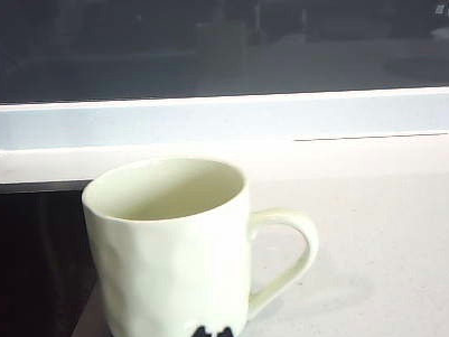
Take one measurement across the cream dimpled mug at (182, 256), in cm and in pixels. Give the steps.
True size: about 11.9 cm
Edges: (98, 276), (314, 226)
Size in the image = sqrt((314 - 98)^2 + (276 - 226)^2) = 222 px
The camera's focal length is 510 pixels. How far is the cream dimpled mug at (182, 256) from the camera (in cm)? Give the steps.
Depth = focal length * true size / size in the image = 510 * 11.9 / 222 = 27.3 cm
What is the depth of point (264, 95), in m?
0.624
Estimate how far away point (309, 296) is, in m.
0.331
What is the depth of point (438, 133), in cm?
63.2
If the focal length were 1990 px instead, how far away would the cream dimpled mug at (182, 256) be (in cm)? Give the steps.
Depth = focal length * true size / size in the image = 1990 * 11.9 / 222 = 106.7 cm
